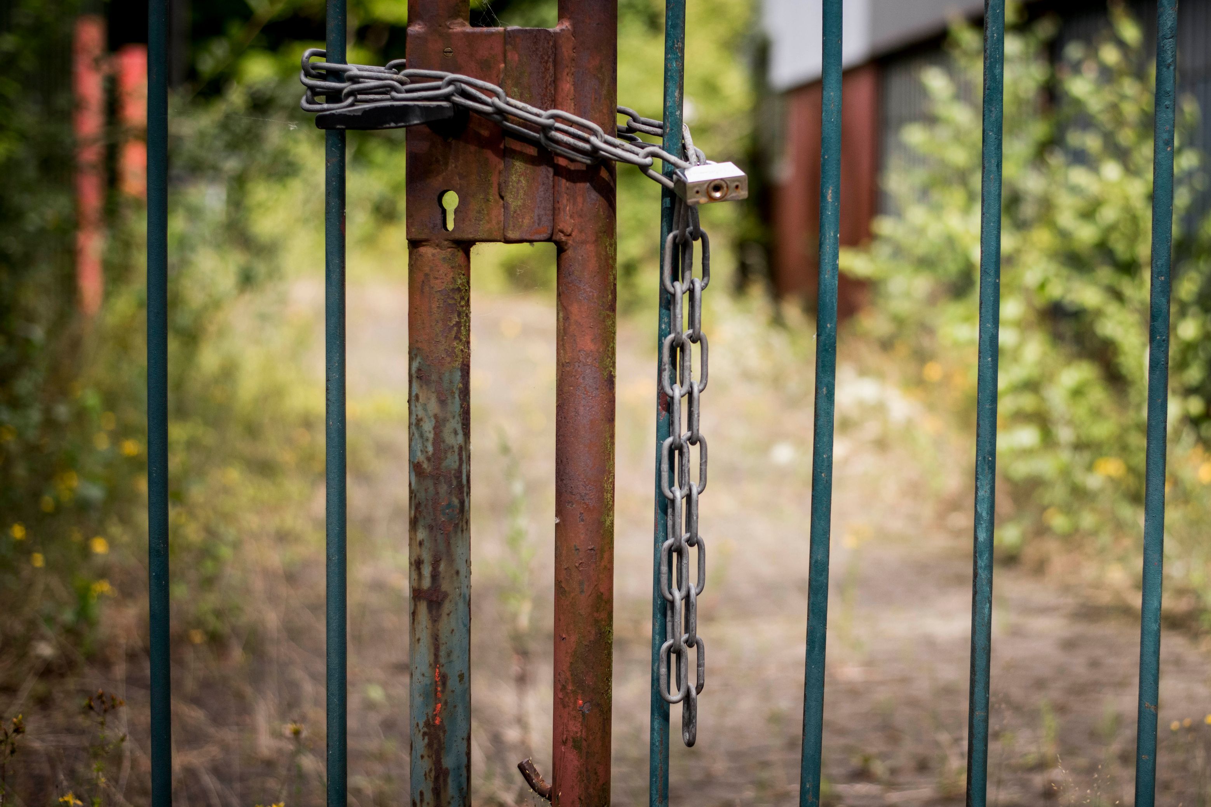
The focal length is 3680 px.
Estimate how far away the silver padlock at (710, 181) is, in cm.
230.8
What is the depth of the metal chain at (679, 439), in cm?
233.5
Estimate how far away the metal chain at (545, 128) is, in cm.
230.1
